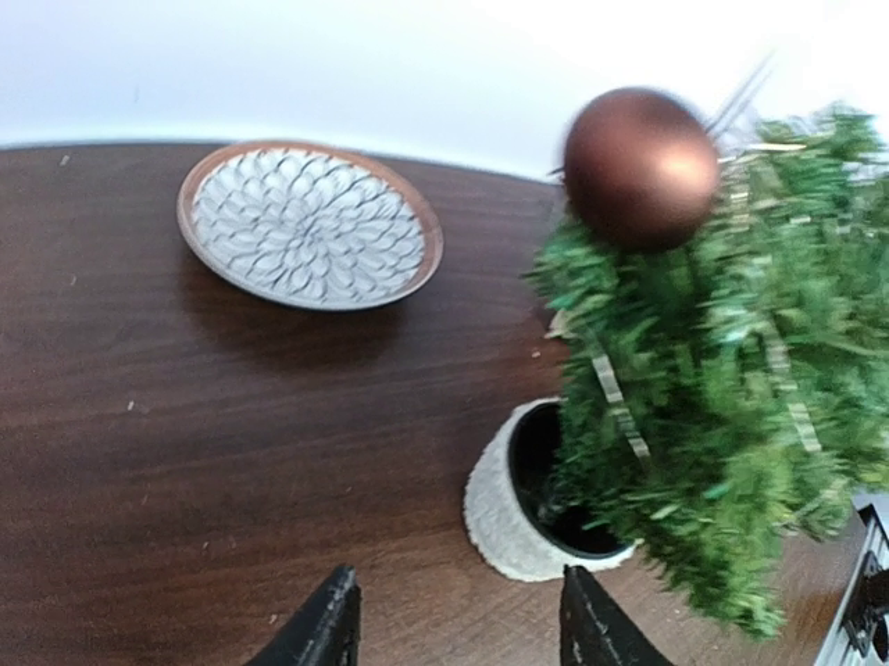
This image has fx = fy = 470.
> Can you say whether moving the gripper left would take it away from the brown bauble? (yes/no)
Yes.
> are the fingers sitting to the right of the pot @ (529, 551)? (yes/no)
No.
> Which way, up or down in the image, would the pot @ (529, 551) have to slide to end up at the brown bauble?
Up.
